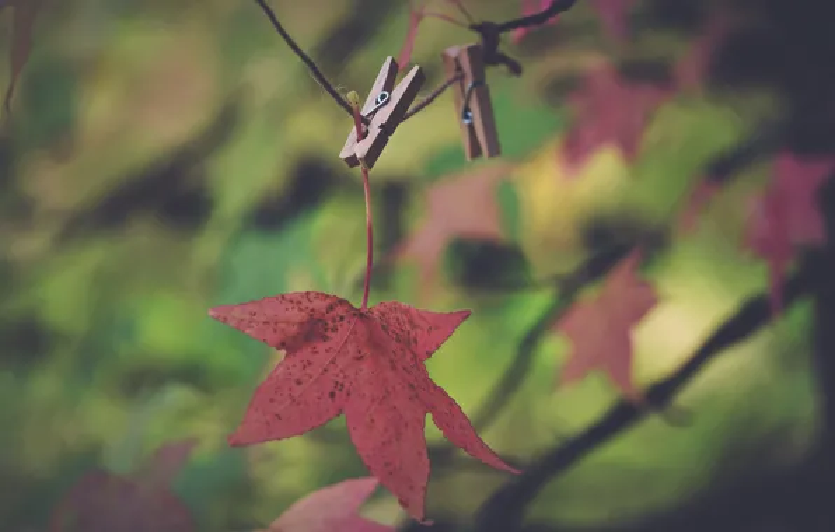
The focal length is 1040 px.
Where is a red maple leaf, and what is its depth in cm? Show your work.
Position in the image: (356, 381)
Endpoints: (213, 308), (513, 471)
Span in pixels = √((513 − 213)² + (471 − 308)²) = 341 px
Physical span ≈ 10.1 cm
Distance from the camera = focal length × physical span / span in pixels = 1040 × 10.1 / 341 = 30.8 cm
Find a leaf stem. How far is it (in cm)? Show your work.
Position in the image: (369, 206)
Endpoints: (357, 97), (366, 307)
Span in pixels = √((366 − 357)² + (307 − 97)²) = 210 px
Physical span ≈ 5.8 cm
Distance from the camera = focal length × physical span / span in pixels = 1040 × 5.8 / 210 = 28.7 cm
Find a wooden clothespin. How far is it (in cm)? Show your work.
Position in the image: (472, 101)
Endpoints: (461, 46), (485, 157)
Span in pixels = √((485 − 461)² + (157 − 46)²) = 114 px
Physical span ≈ 3.5 cm
Distance from the camera = focal length × physical span / span in pixels = 1040 × 3.5 / 114 = 31.9 cm
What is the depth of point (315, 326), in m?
0.31
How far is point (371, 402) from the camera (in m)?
0.31
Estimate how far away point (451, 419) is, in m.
0.30
